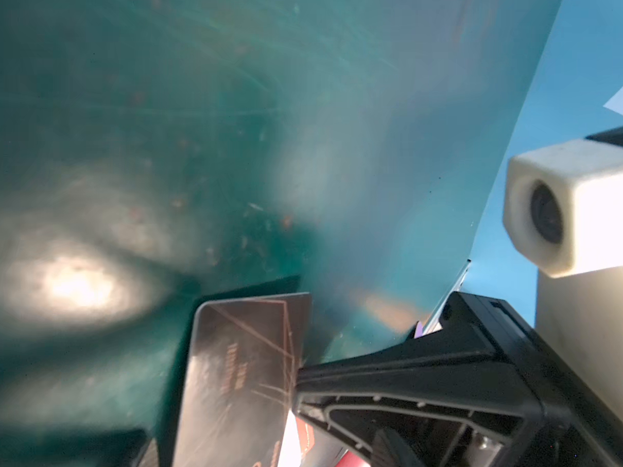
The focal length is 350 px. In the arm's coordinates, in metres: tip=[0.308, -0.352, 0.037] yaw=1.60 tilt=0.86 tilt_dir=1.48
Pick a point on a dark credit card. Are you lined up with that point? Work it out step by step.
Dark credit card: at (244, 353)
Where the gripper would land, going straight down: (221, 392)
Gap right in the picture ≈ 0.011 m
Gap up in the picture ≈ 0.006 m
Picture right, in the arm's axes = (cos(yaw), sin(yaw)) = (cos(1.60), sin(1.60)) = (-0.029, 1.000)
Picture up, in the arm's axes = (-sin(yaw), cos(yaw)) = (-1.000, -0.029)
Move = gap right · picture right + gap up · picture up = 0.011 · (-0.029, 1.000) + 0.006 · (-1.000, -0.029) = (-0.006, 0.011) m
Target = tip + move = (0.308, -0.352) + (-0.006, 0.011) = (0.302, -0.341) m
Length of the move = √((-0.006)² + 0.011²) = 0.013 m
Lined up (within 0.02 m)? 0.013 < 0.02, so yes
